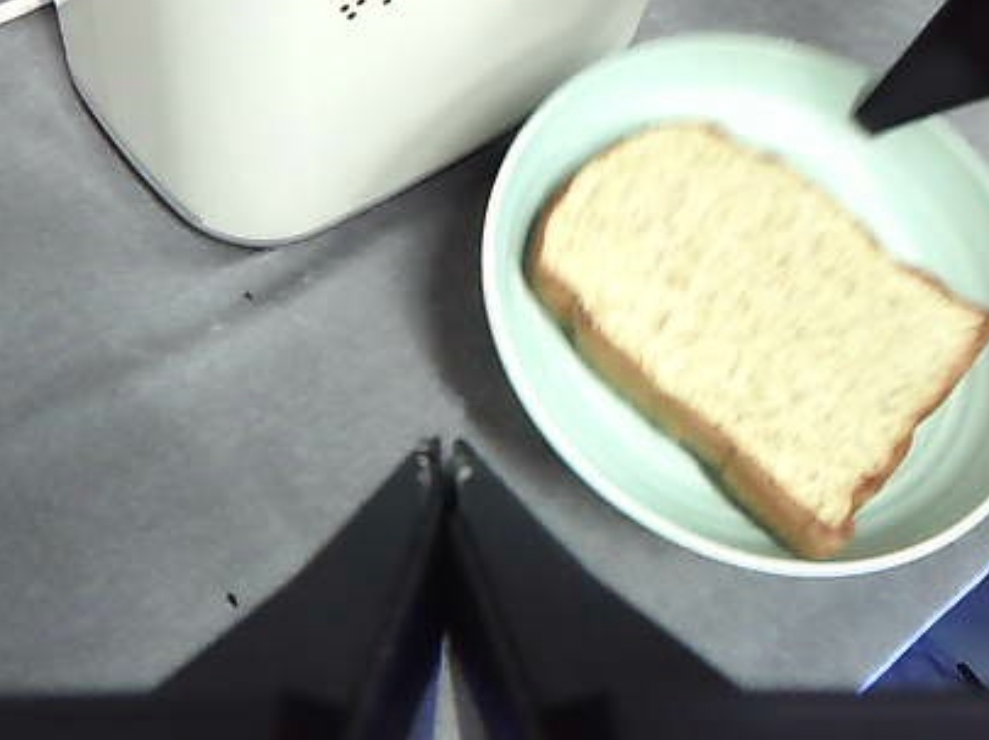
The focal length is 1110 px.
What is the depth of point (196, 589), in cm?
38.5
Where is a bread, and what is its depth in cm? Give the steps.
Pixel: (704, 274)
Opposite edges: (562, 190), (909, 444)
Size in pixels = √((909 − 562)² + (444 − 190)²) = 430 px
True size ≈ 15.3 cm
Depth = focal length × true size / size in pixels = 1110 × 15.3 / 430 = 39.5 cm
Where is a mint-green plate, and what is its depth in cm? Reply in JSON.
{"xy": [916, 184], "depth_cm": 44.1}
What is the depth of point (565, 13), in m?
0.43
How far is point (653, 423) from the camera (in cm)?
41.4
